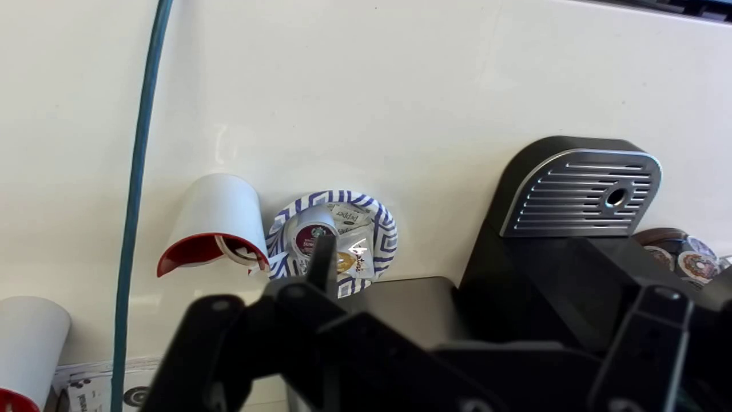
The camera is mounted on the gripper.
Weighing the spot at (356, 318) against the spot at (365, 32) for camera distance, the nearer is the spot at (356, 318).
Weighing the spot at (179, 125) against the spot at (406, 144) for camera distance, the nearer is the spot at (179, 125).
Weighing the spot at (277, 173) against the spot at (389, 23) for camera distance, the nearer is the spot at (389, 23).
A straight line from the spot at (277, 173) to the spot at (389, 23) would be 18.0 cm long.
